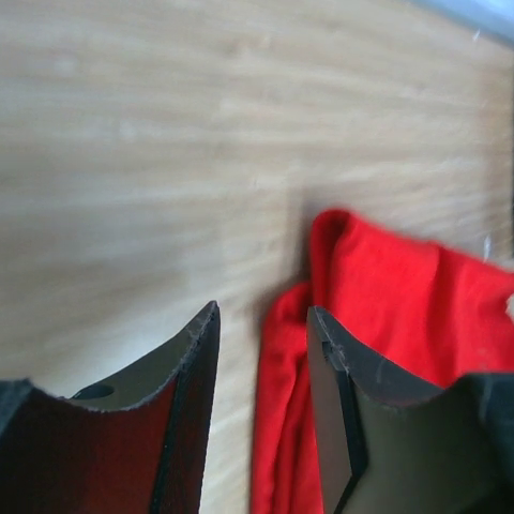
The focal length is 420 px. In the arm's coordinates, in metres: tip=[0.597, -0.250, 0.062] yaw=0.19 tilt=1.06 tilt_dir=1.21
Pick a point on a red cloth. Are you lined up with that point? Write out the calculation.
Red cloth: pixel (422, 302)
Going straight down, the gripper lands at: (201, 299)
Offset right in the image ≈ 0.160 m
Offset up in the image ≈ -0.015 m
Image right, in the arm's axes = (cos(yaw), sin(yaw)) = (cos(0.19), sin(0.19)) = (0.982, 0.189)
Image up, in the arm's axes = (-sin(yaw), cos(yaw)) = (-0.189, 0.982)
Move = offset right × image right + offset up × image up = 0.160 × (0.982, 0.189) + (-0.015) × (-0.189, 0.982) = (0.160, 0.016) m
Target = tip + move = (0.597, -0.250) + (0.160, 0.016) = (0.757, -0.234) m
Distance to move = √(0.160² + 0.016²) = 0.161 m
Lined up (within 0.02 m)? 0.161 ≥ 0.02, so no
